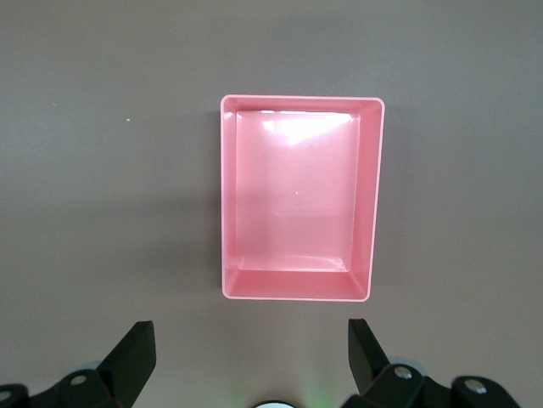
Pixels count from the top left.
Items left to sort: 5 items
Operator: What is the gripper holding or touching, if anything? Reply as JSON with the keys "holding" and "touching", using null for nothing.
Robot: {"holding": null, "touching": null}
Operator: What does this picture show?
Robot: An empty pink rectangular bin sits on a plain grey surface, with two black gripper fingers at the bottom edge of the view.
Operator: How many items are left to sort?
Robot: 5 items
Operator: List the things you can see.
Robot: pink bin, black gripper fingers, grey surface
Operator: Of the pink bin at [365, 204] and point [54, 313], which sits deeper in the scene? Return JSON.
Robot: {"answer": "point [54, 313]"}
Operator: Do you think point [232, 369] or point [227, 118] is closer to the camera? Return JSON.
Robot: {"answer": "point [227, 118]"}
